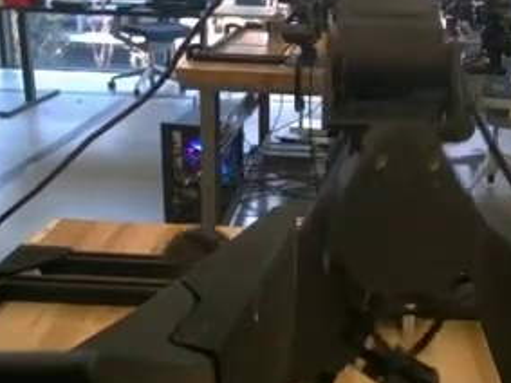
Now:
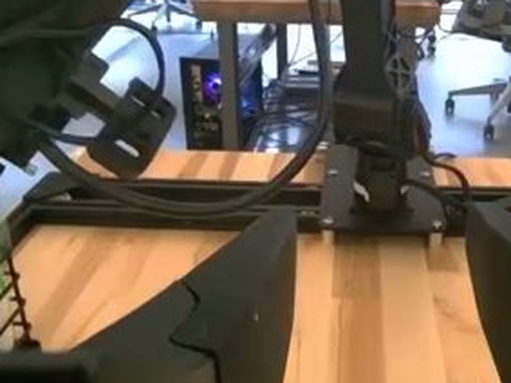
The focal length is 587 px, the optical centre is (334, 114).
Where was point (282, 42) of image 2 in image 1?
[264, 109]
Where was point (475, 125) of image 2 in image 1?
hidden
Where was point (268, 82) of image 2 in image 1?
[249, 148]
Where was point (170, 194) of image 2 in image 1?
[144, 269]
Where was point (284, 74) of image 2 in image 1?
[265, 142]
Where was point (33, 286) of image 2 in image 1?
out of view
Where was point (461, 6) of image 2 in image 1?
hidden
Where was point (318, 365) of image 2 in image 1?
out of view
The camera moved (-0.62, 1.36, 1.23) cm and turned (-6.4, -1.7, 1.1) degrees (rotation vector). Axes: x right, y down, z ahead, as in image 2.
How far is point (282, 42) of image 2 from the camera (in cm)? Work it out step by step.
Same point in image 1: (264, 109)
Lens distortion: small
With the camera's turn undone = (264, 109) rotated by (6.4, 1.7, -1.1) degrees = (280, 44)
Shift in x = 280 - 282 = -2 px, too small to triangulate
Estimated depth ~ 299.6 cm
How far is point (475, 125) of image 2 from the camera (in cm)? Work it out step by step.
Same point in image 1: hidden, so can't triangulate
Estimated depth ~ 298.1 cm
